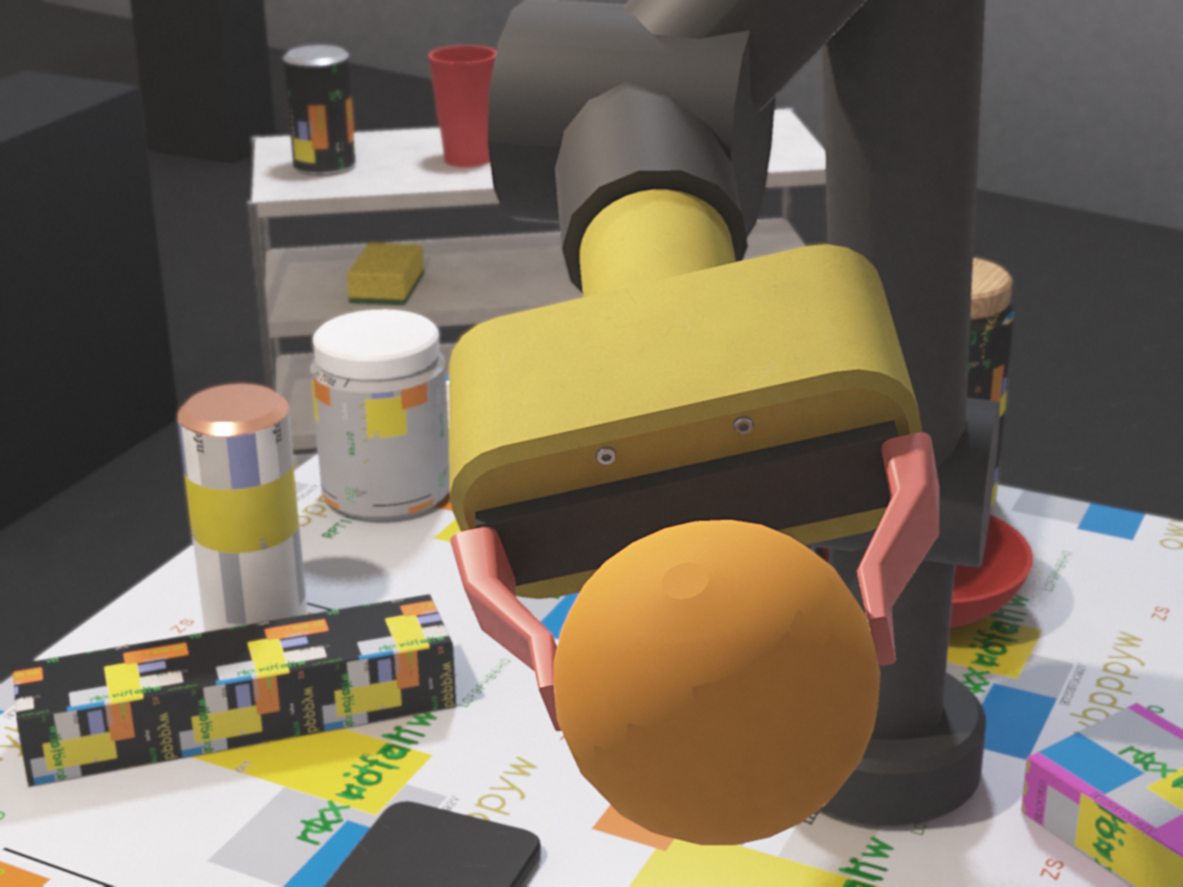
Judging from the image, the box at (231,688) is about 0.201 m long.
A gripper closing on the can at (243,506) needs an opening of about 0.051 m.
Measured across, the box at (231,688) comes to 0.058 m.
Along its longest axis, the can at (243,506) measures 0.119 m.
